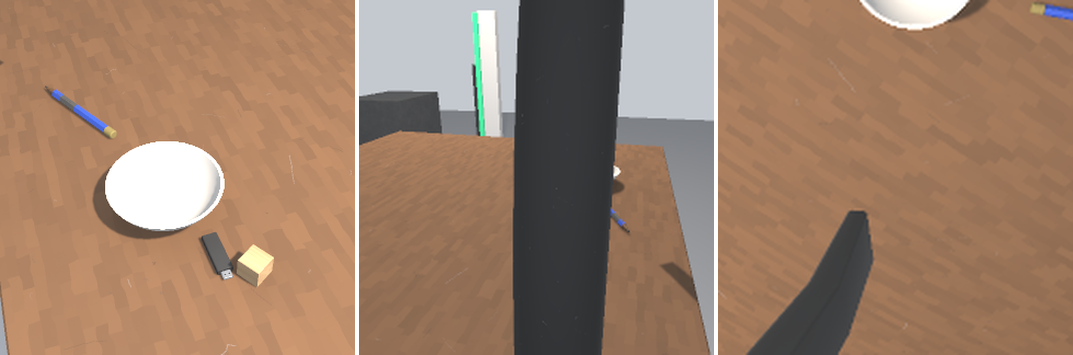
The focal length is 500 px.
The surface at (749, 112) sits 481 millimetres from the camera.
The surface at (994, 145) sits 451 millimetres from the camera.
The surface at (1003, 242) sits 505 millimetres from the camera.
The surface at (813, 20) sits 421 millimetres from the camera.
Measured point to point, the surface at (813, 20) and the surface at (1003, 242) are 289 millimetres apart.
The distance of the surface at (749, 112) from the surface at (994, 145) is about 243 millimetres.
